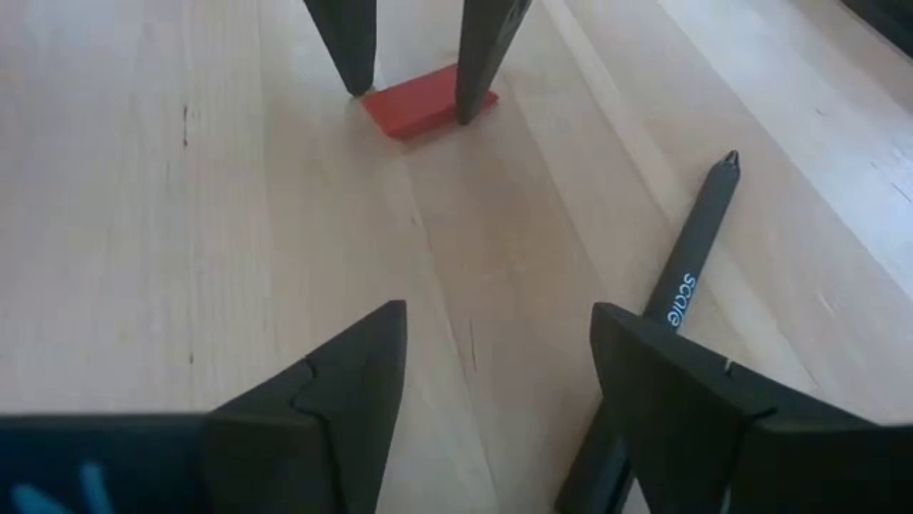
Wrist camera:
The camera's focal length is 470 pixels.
### Q: lateral offset of the thin black pen at (682,291) from the end effector's fingertips.
Right 55 mm.

### Would you say the red block at (425,104) is less than 200 mm from the gripper's fingertips? Return a boolean.
True

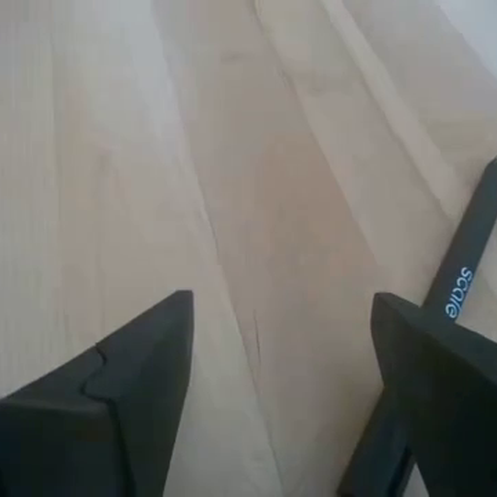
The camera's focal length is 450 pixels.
### Q: lateral offset of the black pen at (467,269) from the end effector's fingertips.
Right 59 mm.

